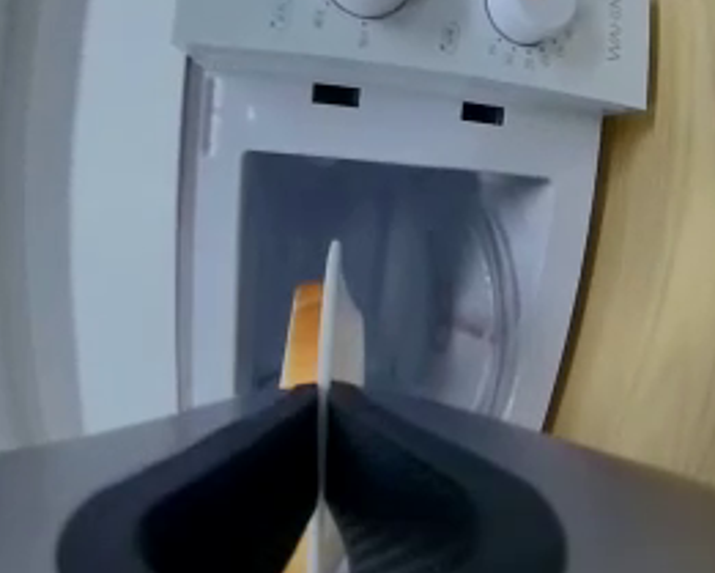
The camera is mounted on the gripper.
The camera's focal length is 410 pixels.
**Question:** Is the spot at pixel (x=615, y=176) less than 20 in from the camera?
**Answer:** Yep.

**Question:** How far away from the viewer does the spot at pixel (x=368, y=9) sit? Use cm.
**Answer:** Depth: 14.5 cm.

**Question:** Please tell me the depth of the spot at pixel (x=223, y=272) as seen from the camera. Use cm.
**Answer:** Looks like 21.2 cm.

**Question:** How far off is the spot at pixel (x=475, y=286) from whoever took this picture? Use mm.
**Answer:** Depth: 332 mm.

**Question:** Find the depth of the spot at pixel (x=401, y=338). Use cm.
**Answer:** Roughly 49.5 cm.

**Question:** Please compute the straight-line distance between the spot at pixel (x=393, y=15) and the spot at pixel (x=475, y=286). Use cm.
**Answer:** roughly 22.8 cm

